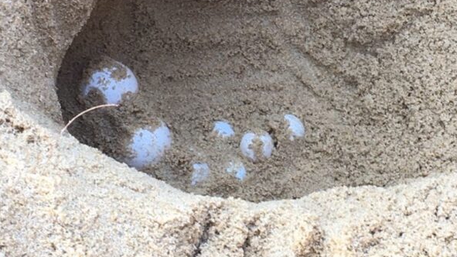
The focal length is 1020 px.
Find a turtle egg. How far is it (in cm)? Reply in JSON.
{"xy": [110, 81], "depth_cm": 79.4}
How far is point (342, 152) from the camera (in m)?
0.817
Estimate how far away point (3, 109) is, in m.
0.621
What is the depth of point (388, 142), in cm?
81.1
